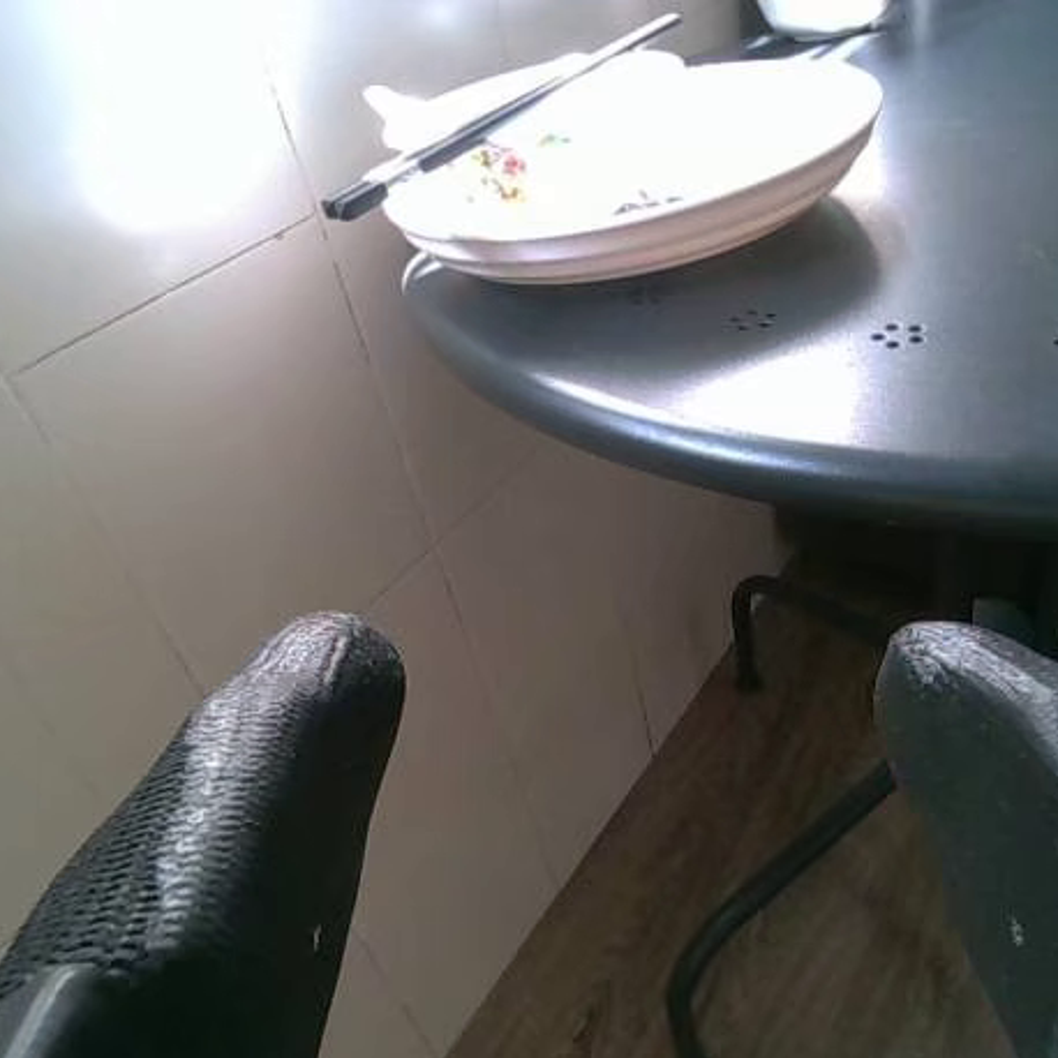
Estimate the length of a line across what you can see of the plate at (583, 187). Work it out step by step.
Actual size: about 19.8 cm
Edges: (421, 249), (873, 79)
Size in the image = sqrt((873 - 421)^2 + (249 - 79)^2) = 483 px
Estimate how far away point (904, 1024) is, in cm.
79.3
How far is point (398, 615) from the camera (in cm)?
66.4
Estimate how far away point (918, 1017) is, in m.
0.79
